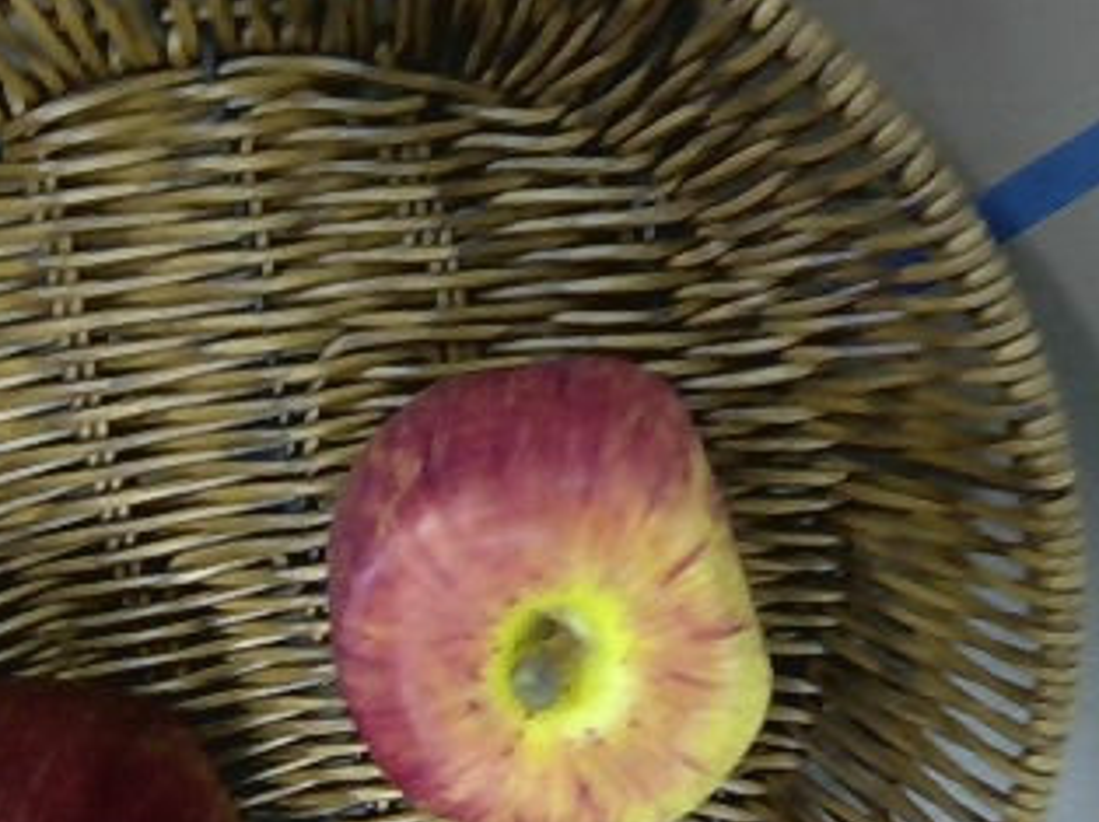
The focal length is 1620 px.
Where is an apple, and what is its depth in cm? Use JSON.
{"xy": [551, 638], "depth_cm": 21.3}
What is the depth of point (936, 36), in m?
0.264
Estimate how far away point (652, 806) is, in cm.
22.5
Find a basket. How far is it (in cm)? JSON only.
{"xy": [5, 253], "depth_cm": 25.8}
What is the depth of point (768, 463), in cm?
27.4
